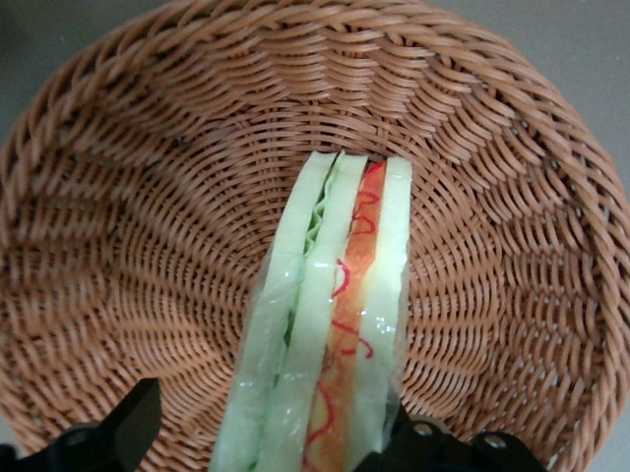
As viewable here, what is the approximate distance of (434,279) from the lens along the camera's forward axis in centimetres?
20.1

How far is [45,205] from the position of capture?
16.9 centimetres

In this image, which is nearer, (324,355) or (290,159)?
(324,355)

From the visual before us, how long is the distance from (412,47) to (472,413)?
0.19 meters

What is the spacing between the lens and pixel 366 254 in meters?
0.14

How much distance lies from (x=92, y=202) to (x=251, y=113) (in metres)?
0.09

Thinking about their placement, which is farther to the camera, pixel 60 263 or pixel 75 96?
pixel 60 263

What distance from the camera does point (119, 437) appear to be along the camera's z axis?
4.55 inches

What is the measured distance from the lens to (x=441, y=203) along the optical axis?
18.9cm

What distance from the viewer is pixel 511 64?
0.14 m

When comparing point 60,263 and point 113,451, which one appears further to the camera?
point 60,263

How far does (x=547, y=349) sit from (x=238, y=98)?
7.48 inches

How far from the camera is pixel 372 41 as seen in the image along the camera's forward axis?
0.14m

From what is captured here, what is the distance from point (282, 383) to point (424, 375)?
123 mm

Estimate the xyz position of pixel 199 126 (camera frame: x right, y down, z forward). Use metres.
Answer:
(-0.057, -0.055, 0.184)

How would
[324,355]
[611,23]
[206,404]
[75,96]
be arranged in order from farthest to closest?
[206,404], [611,23], [75,96], [324,355]

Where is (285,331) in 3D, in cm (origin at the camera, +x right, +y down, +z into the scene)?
(-1.1, 3.0, 12.7)

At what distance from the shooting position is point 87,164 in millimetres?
172

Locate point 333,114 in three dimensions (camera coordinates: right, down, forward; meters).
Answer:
(0.007, -0.060, 0.182)

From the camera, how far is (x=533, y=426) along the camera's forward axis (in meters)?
0.19

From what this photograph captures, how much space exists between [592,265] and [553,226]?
22 mm

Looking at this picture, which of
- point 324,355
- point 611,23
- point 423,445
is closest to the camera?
point 423,445

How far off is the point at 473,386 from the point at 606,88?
0.17 meters
